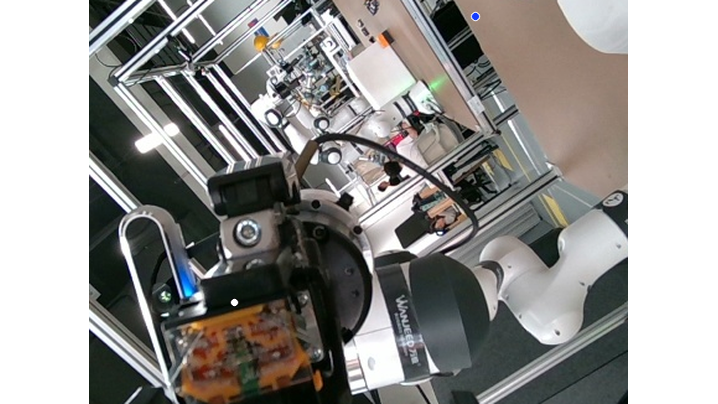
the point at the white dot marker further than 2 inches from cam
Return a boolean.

true

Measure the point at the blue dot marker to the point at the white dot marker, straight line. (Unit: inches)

I'd say 55.7 inches.

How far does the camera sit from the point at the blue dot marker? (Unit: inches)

54.0 inches.

